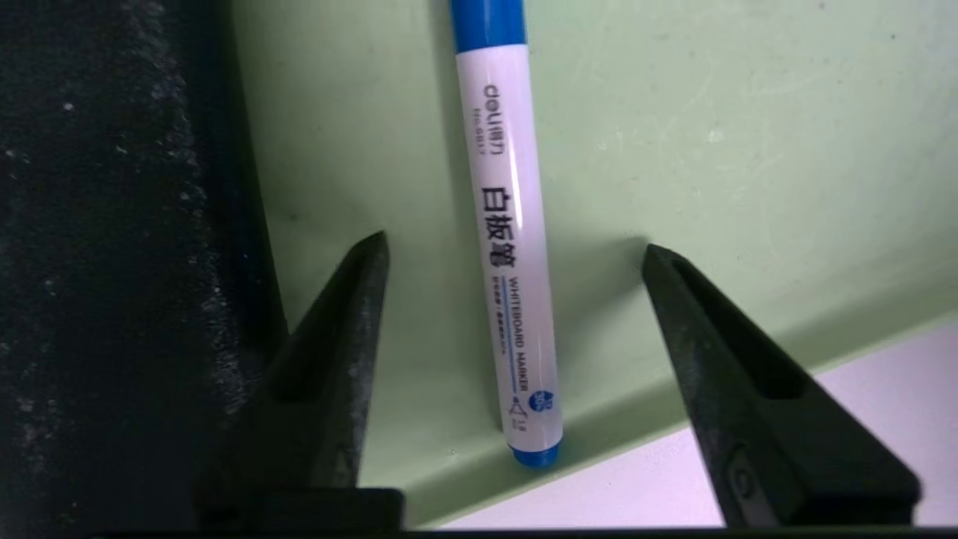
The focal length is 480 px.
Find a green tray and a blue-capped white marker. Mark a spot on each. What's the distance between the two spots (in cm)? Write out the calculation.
Green tray: at (746, 120), depth ≈ 11.1 cm
Blue-capped white marker: at (537, 403), depth ≈ 11.6 cm
Gap across the image ≈ 8.2 cm
Depth gap = 11.6 − 11.1 = 0.5 cm
Straight-line distance = √(gap across the image² + depth gap²) = √(8.2² + 0.5²) = 8.2 cm
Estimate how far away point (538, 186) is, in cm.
10.0
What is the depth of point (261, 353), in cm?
9.1
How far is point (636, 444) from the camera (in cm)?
13.8
